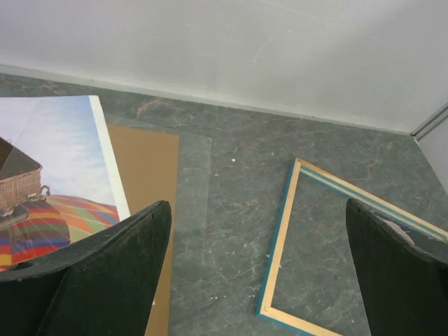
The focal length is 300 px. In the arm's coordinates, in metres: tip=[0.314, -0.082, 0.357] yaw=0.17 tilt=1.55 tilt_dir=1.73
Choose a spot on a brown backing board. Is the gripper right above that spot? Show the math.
Brown backing board: at (145, 150)
Spot straight below the gripper: (162, 331)
Gap right in the image: about -0.084 m
Gap up in the image: about 0.286 m
Image right, in the arm's axes = (cos(yaw), sin(yaw)) = (cos(0.17), sin(0.17)) = (0.986, 0.169)
Image up, in the arm's axes = (-sin(yaw), cos(yaw)) = (-0.169, 0.986)
Move = gap right * image right + gap up * image up = -0.084 * (0.986, 0.169) + 0.286 * (-0.169, 0.986) = (-0.131, 0.268) m
Goal = tip + move = (0.314, -0.082) + (-0.131, 0.268) = (0.183, 0.186) m
Length of the move = sqrt((-0.131)^2 + 0.268^2) = 0.298 m
Lined up (within 0.02 m)? 0.298 >= 0.02, so no
